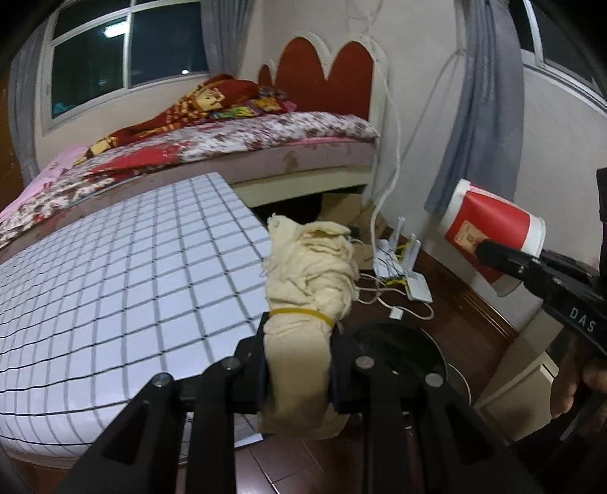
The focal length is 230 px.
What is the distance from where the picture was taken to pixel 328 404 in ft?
0.253

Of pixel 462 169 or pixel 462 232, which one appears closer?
pixel 462 232

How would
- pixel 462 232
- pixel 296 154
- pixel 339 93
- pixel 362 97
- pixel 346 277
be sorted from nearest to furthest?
pixel 346 277, pixel 462 232, pixel 296 154, pixel 362 97, pixel 339 93

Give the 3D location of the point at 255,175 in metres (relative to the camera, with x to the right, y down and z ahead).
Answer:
(-0.133, -0.270, 0.706)

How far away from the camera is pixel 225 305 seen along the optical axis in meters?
0.223

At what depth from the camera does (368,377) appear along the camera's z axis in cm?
6.8

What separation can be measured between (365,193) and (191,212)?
87.6 cm

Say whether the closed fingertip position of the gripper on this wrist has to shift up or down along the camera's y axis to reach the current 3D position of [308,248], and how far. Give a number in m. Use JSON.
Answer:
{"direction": "up", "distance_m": 0.040}

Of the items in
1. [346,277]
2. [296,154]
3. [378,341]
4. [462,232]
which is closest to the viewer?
[346,277]

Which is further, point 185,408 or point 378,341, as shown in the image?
point 378,341

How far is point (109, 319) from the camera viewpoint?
0.198 metres

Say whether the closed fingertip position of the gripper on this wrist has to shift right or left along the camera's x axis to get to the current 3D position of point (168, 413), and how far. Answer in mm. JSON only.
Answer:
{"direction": "left", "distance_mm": 39}

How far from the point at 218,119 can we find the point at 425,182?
1.191 metres

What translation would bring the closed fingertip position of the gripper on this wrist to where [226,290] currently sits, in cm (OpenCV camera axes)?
(-7.4, -0.1, 10.8)

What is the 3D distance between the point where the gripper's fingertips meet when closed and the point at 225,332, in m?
0.099

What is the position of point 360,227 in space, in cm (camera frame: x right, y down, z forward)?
(30.0, -14.7, 105.0)

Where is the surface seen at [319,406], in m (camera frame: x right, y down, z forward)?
(0.009, 0.056, 0.075)

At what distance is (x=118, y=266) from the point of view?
272mm

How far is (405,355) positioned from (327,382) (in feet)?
1.608

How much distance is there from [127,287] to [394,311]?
68.9 centimetres

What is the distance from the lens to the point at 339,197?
102.6 cm

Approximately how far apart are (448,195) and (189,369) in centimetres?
78.7

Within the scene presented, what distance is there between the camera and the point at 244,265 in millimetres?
271

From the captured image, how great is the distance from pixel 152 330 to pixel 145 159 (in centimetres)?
55.6

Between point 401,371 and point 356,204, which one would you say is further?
point 356,204

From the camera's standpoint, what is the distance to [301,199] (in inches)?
40.51

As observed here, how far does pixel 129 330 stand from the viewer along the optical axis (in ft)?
0.626
